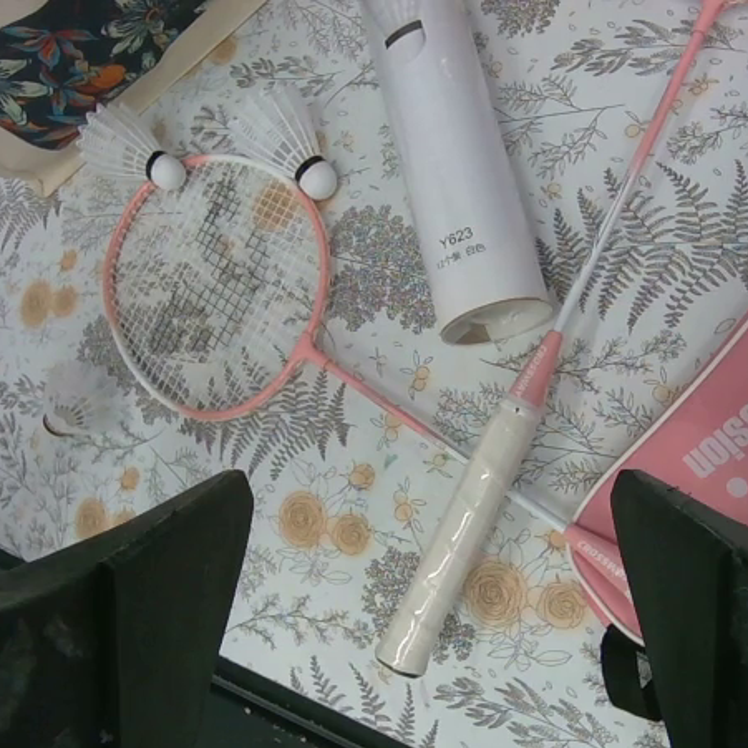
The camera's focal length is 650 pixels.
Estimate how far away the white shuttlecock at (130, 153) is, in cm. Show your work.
Physical size ≈ 5.1 cm
Edge pixels: (106, 177), (150, 134)
Apparent size = √((150 - 106)² + (177 - 134)²) = 62 px
Distance = focal length × physical size / apparent size = 650 × 5.1 / 62 = 53.5 cm
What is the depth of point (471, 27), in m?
0.442
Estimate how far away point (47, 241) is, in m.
0.609
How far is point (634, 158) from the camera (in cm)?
37.7
